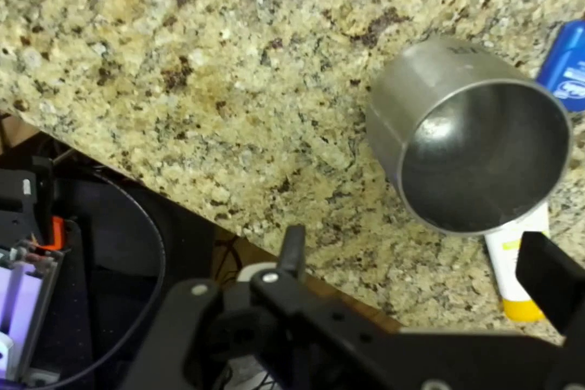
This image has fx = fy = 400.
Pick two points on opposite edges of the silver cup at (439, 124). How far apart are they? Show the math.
Actual span ≈ 11.8 cm
Edges: (377, 81), (546, 197)
Span in pixels = √((546 - 377)² + (197 - 81)²) = 205 px
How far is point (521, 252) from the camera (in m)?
0.158
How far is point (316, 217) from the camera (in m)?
0.315
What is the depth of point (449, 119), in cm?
27.0
